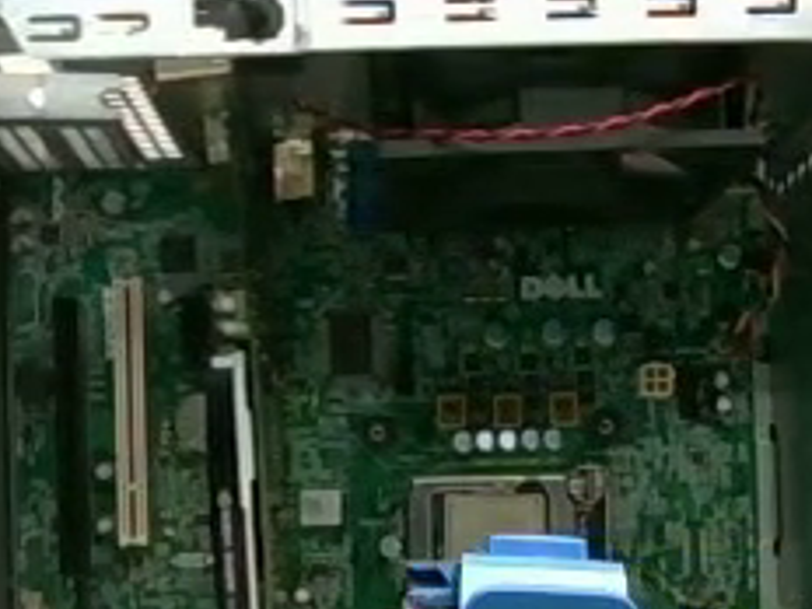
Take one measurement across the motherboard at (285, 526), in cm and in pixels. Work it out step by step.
Actual size ≈ 24.4 cm
Edge pixels: (15, 526), (761, 526)
Size in pixels = 761 − 15 = 746 px
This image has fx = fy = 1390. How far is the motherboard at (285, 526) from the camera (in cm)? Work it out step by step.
Depth = focal length × actual size / size in pixels = 1390 × 24.4 / 746 = 45.5 cm
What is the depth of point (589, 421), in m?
0.46
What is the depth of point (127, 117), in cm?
37.5
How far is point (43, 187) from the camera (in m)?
0.45
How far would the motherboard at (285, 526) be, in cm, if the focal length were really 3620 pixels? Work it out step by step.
Depth = focal length × actual size / size in pixels = 3620 × 24.4 / 746 = 118.4 cm
